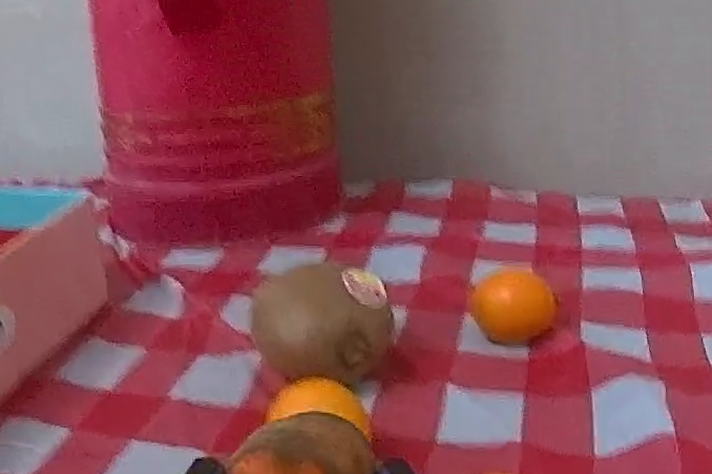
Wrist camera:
Hey, how would you shift the small orange at (510, 302) so it ends up where the kiwi at (323, 316) is? Use the camera's left/right, up/down and forward/back. No need to be exact.
Answer: Left: 3 inches, then down: 0 inches, then back: 1 inch
In terms of width, is the small orange at (510, 302) smaller than 2 inches? Yes or no?
Answer: Yes
